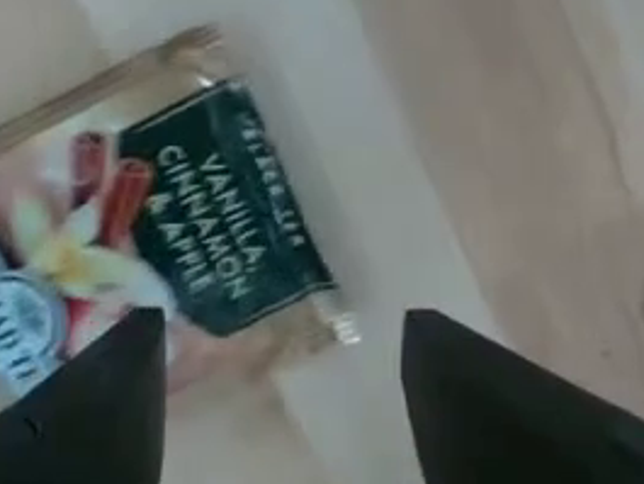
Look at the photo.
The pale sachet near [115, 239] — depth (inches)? ~5 inches
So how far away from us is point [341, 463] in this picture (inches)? ~6 inches
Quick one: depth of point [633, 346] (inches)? ~7 inches
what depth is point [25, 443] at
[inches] ~3 inches
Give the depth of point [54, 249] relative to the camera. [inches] ~5 inches
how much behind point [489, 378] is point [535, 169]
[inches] ~3 inches
